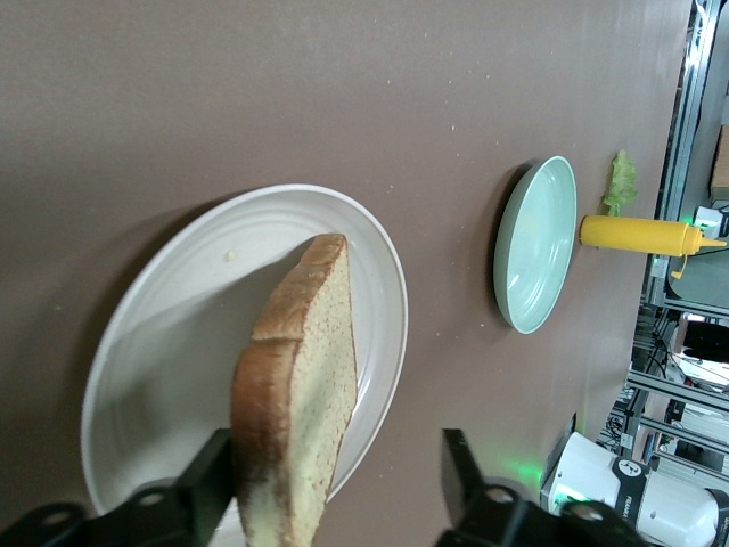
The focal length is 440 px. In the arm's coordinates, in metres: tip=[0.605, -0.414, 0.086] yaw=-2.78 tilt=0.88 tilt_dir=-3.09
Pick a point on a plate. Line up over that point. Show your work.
Plate: at (195, 331)
Going straight down, the gripper lands at: (315, 430)
Gap right in the picture ≈ -0.005 m
Gap up in the picture ≈ 0.021 m
Picture right, in the arm's axes = (cos(yaw), sin(yaw)) = (cos(-2.78), sin(-2.78)) = (-0.935, -0.354)
Picture up, in the arm's axes = (-sin(yaw), cos(yaw)) = (0.354, -0.935)
Move = gap right * picture right + gap up * picture up = -0.005 * (-0.935, -0.354) + 0.021 * (0.354, -0.935) = (0.012, -0.018) m
Target = tip + move = (0.605, -0.414) + (0.012, -0.018) = (0.617, -0.432) m
Length of the move = sqrt(0.012^2 + (-0.018)^2) = 0.022 m
Already lined up (within 0.02 m)? 0.022 >= 0.02, so no
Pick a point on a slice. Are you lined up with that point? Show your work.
Slice: at (302, 389)
Going straight down, the gripper lands at: (315, 430)
Gap right in the picture ≈ -0.010 m
Gap up in the picture ≈ 0.026 m
Picture right, in the arm's axes = (cos(yaw), sin(yaw)) = (cos(-2.78), sin(-2.78)) = (-0.935, -0.354)
Picture up, in the arm's axes = (-sin(yaw), cos(yaw)) = (0.354, -0.935)
Move = gap right * picture right + gap up * picture up = -0.010 * (-0.935, -0.354) + 0.026 * (0.354, -0.935) = (0.019, -0.021) m
Target = tip + move = (0.605, -0.414) + (0.019, -0.021) = (0.624, -0.435) m
Length of the move = sqrt(0.019^2 + (-0.021)^2) = 0.028 m
Lined up (within 0.02 m)? 0.028 >= 0.02, so no
